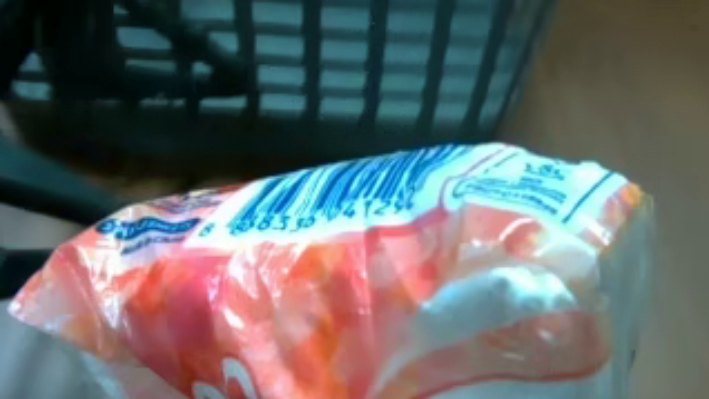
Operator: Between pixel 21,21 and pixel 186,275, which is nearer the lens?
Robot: Pixel 186,275.
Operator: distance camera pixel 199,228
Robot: Around 10.5 cm.
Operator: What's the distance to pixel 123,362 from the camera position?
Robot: Around 10.9 cm.
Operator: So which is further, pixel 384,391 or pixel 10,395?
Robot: Pixel 10,395.
